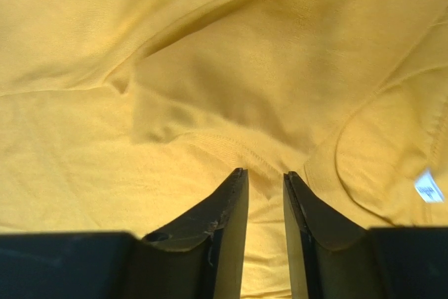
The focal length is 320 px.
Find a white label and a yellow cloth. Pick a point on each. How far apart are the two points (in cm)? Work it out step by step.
White label: at (427, 190), depth: about 18.2 cm
Yellow cloth: at (153, 74), depth: about 17.4 cm
Gap across the image: about 16.8 cm
Depth gap = 18.2 - 17.4 = 0.8 cm
Total distance = sqrt(gap across the image^2 + depth gap^2) = sqrt(16.8^2 + 0.8^2) = 16.8 cm
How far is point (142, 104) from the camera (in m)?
0.178
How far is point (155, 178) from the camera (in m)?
0.243
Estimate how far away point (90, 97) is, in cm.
20.8
